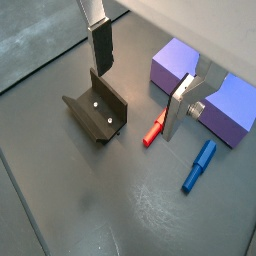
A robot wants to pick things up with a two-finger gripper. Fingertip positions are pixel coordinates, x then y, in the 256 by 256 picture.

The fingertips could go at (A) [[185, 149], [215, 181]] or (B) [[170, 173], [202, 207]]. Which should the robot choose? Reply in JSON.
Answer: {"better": "A", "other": "off_balance"}

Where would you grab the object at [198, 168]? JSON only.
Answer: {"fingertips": [[188, 158], [208, 177]]}

